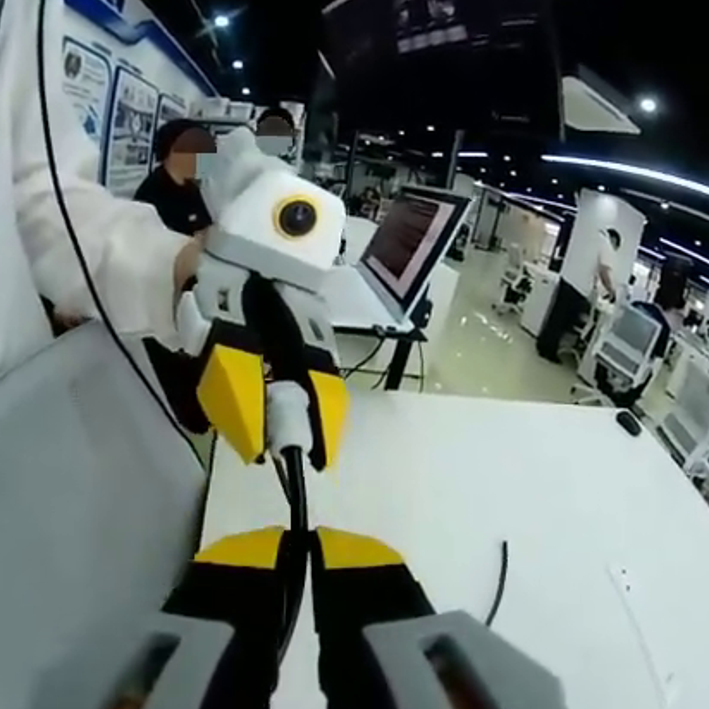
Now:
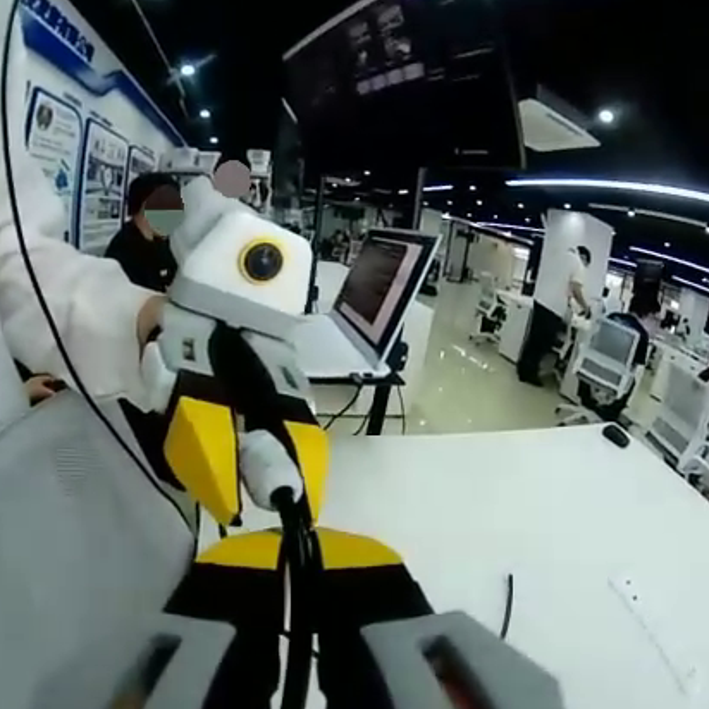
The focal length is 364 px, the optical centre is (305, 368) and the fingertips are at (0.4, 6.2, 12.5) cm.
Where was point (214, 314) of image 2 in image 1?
[248, 264]
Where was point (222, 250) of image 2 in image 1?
[259, 205]
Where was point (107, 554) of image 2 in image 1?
[120, 491]
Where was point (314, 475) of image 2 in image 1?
[332, 425]
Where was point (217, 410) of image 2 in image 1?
[248, 358]
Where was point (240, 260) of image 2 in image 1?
[275, 215]
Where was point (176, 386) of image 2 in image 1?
[210, 334]
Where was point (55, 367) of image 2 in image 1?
[83, 304]
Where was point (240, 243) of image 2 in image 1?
[276, 199]
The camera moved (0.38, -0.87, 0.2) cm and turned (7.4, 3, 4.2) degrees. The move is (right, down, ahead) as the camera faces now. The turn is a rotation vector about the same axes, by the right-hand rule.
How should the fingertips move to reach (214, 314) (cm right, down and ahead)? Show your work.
Match in image 1: (248, 264)
Lens distortion: too large to triangulate
Depth by eye: about 19.9 cm
Right of the camera: about -5.1 cm
Down from the camera: about -3.1 cm
Offset = (right, down, depth) - fingertips = (-5.1, -3.1, 19.9) - (0.4, 6.2, 12.5) = (-5.5, -9.3, 7.4) cm
Between the fingers? no
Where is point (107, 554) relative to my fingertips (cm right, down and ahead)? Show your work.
Match in image 1: (120, 491)
Lens distortion: too large to triangulate
Depth by eye: about 25.3 cm
Right of the camera: about -17.3 cm
Down from the camera: about 16.3 cm
Offset = (right, down, depth) - fingertips = (-17.3, 16.3, 25.3) - (0.4, 6.2, 12.5) = (-17.7, 10.1, 12.8) cm
Between the fingers? no
